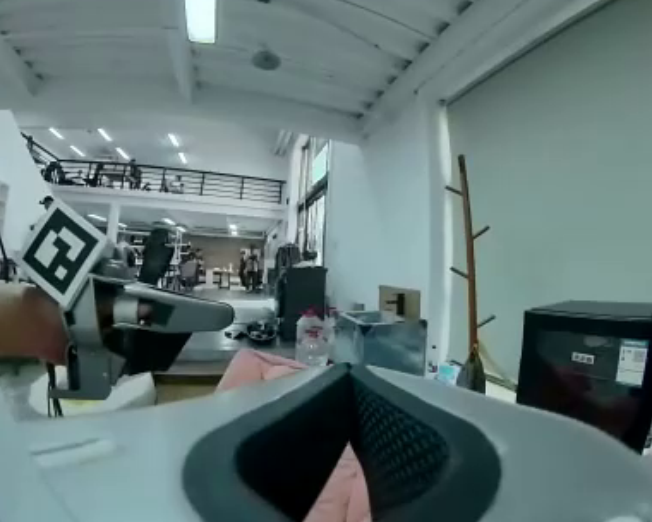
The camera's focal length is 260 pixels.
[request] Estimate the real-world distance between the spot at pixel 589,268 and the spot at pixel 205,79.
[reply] 3.22 meters.
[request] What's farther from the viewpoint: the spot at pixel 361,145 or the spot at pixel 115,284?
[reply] The spot at pixel 361,145.
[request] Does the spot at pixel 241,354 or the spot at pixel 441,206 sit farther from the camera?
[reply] The spot at pixel 441,206.
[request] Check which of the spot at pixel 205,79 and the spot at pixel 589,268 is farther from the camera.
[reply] The spot at pixel 205,79.
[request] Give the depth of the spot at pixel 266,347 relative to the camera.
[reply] 2.60 meters.
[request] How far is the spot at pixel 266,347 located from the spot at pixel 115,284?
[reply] 2.59 meters.
